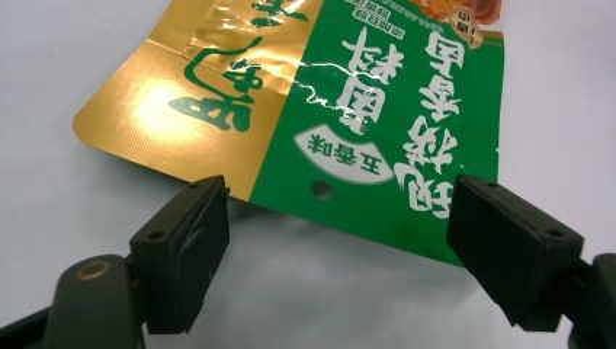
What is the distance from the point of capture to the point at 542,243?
2.49 inches

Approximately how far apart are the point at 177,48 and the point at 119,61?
0.023 meters

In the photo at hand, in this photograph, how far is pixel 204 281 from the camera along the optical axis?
7.6cm

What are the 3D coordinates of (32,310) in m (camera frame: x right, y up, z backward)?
(-0.083, -0.041, -0.095)

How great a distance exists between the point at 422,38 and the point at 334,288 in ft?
0.418

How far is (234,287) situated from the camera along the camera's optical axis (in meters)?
0.112

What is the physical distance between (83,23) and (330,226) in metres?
0.125

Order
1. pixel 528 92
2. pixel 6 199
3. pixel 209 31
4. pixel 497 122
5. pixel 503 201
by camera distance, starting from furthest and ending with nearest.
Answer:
pixel 528 92 > pixel 497 122 > pixel 209 31 > pixel 6 199 > pixel 503 201

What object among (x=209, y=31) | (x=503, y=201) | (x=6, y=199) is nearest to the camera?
(x=503, y=201)

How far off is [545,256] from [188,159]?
0.103 meters

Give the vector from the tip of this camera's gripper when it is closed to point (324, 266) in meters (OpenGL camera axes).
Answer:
(-0.003, -0.028, -0.009)

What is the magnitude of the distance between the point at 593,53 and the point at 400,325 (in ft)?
0.771

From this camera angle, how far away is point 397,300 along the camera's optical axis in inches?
4.99

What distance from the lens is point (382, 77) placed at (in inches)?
5.68

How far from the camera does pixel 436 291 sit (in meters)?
0.132

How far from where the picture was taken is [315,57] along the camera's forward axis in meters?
0.139

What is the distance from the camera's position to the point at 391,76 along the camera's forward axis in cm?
14.6

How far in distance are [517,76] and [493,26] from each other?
0.108 ft

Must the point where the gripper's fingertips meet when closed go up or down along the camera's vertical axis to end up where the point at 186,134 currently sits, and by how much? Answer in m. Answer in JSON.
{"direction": "up", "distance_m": 0.022}

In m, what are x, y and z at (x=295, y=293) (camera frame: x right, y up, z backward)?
(-0.005, -0.044, -0.117)

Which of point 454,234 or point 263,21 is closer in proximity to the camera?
point 454,234

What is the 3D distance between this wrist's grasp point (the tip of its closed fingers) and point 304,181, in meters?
0.013

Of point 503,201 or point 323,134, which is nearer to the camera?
point 503,201

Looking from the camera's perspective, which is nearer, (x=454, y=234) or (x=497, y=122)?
(x=454, y=234)

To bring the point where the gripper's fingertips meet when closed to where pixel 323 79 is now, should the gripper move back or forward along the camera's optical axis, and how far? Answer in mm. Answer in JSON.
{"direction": "forward", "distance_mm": 24}

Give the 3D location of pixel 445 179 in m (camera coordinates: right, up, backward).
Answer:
(0.060, -0.002, -0.138)

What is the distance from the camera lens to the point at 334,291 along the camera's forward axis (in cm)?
12.1
